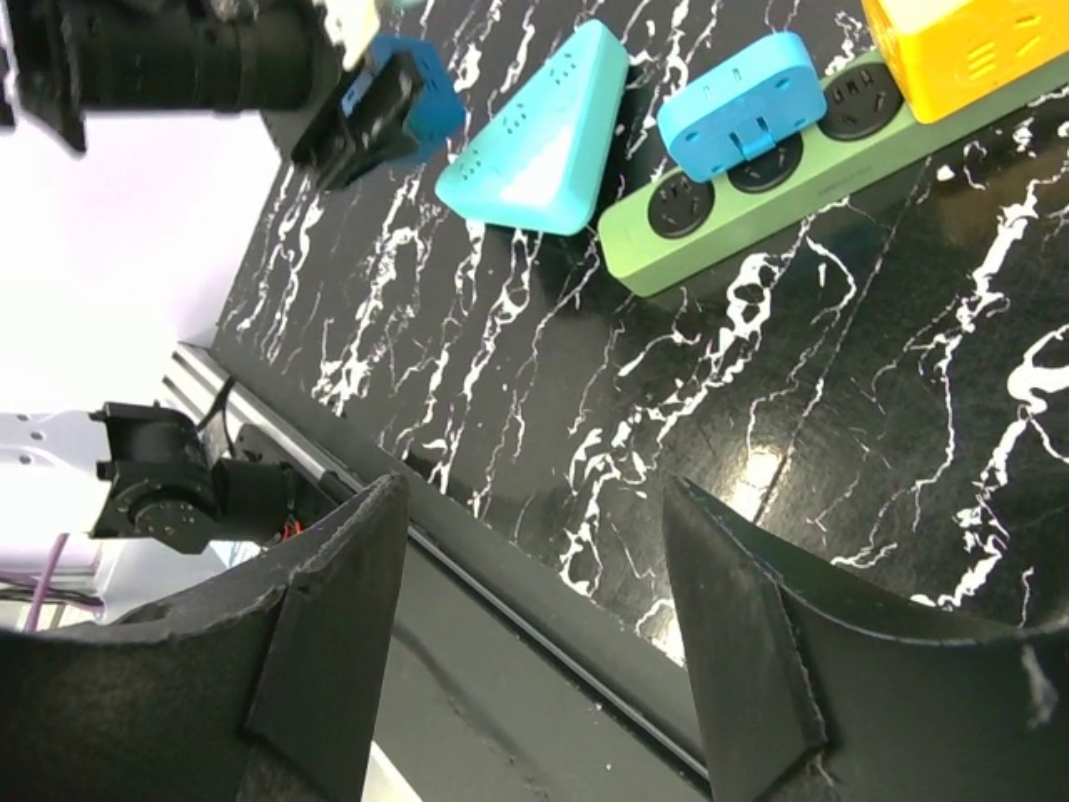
Set the gripper width for the light blue triangular power strip at x=528, y=174: how wide is it?

It's about 0.120 metres across.

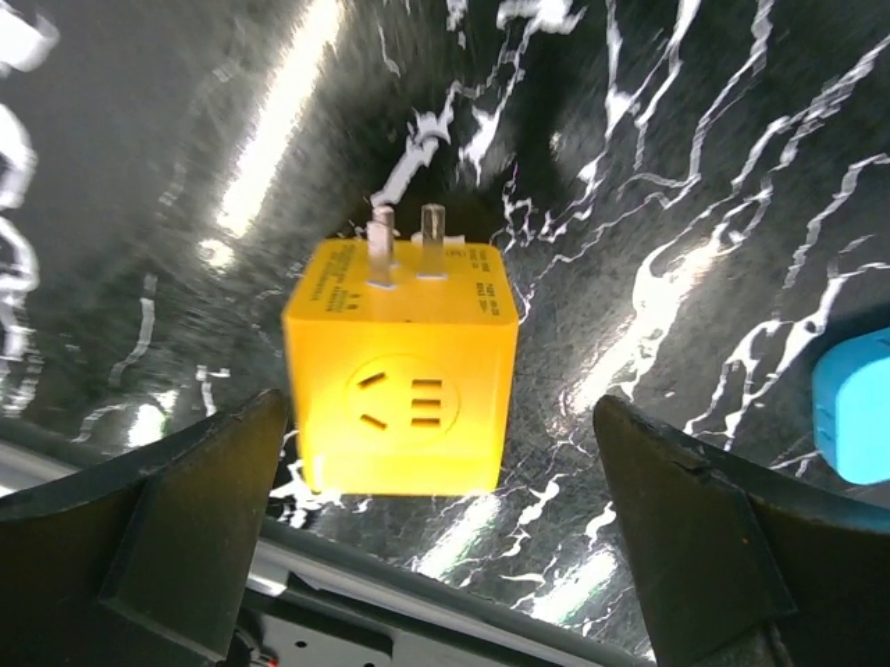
Set the gripper width for the yellow cube plug at x=403, y=327: how wide is it?

It's about 0.058 metres across.

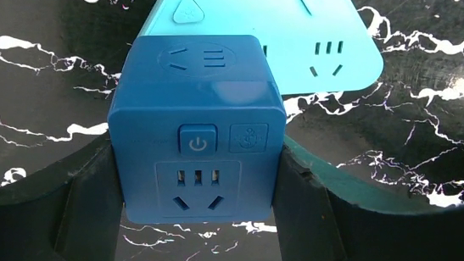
Set the gripper width for the dark blue cube socket adapter at x=197, y=118: how wide is it?

It's about 0.057 metres across.

